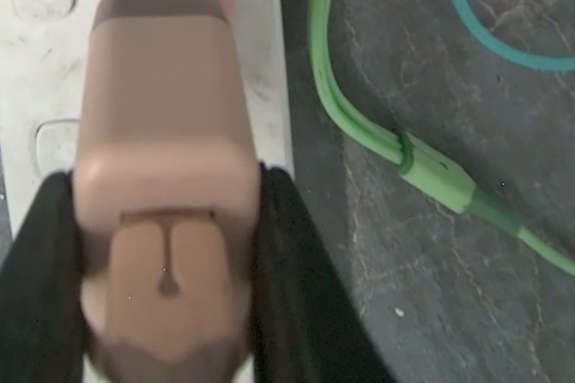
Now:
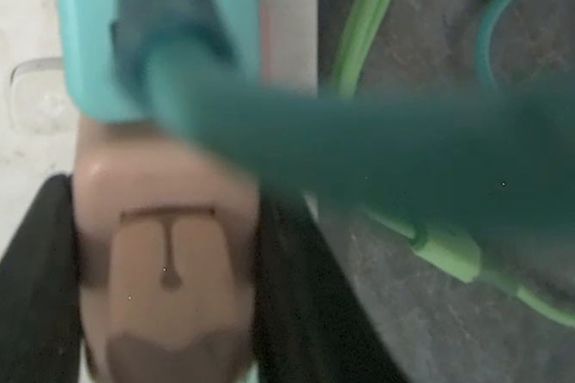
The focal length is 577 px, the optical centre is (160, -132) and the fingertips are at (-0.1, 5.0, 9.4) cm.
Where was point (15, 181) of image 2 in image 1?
[19, 63]
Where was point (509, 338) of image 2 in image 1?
[526, 298]
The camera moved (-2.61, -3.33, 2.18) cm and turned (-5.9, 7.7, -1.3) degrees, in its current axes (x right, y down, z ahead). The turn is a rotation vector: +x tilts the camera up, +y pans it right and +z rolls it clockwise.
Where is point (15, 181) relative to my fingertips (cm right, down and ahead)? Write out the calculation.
Same point in image 1: (19, 63)
Lens distortion: small
Corrected for the turn = (19, 63) rotated by (5.9, -7.7, 1.3) degrees = (-65, 1)
Disparity in y = 1 - 181 = -180 px
Pixels from centre = 1 - (-132) = 133 px
Depth = (focal length · move down - pixels from centre · move ahead) / disparity = (577 · (-3.33) - 133 · 2.18) / (-180) = (-1921.41 - 289.94) / (-180) = -2211.35 / (-180) = 12.3 cm
Right of the camera ≈ -3.1 cm
Down from the camera ≈ 6.2 cm
Offset = (right, down, depth) - fingertips = (-3.1, 6.2, 12.3) - (-0.1, 5.0, 9.4) = (-3.0, 1.2, 2.9) cm
Between the fingers? no
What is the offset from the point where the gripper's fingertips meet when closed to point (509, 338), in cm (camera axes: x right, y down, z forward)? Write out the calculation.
Same point in image 1: (526, 298)
Lens distortion: small
Corrected for the turn = (526, 298) rotated by (5.9, -7.7, 1.3) degrees = (398, 194)
Disparity in y = 194 - 338 = -144 px
Pixels from centre = 194 - (-132) = 326 px
Depth = (focal length · move down - pixels from centre · move ahead) / disparity = (577 · (-3.33) - 326 · 2.18) / (-144) = (-1921.41 - 710.68) / (-144) = -2632.09 / (-144) = 18.3 cm
Right of the camera ≈ 11.1 cm
Down from the camera ≈ 14.0 cm
Offset = (right, down, depth) - fingertips = (11.1, 14.0, 18.3) - (-0.1, 5.0, 9.4) = (11.2, 9.0, 8.9) cm
Between the fingers? no
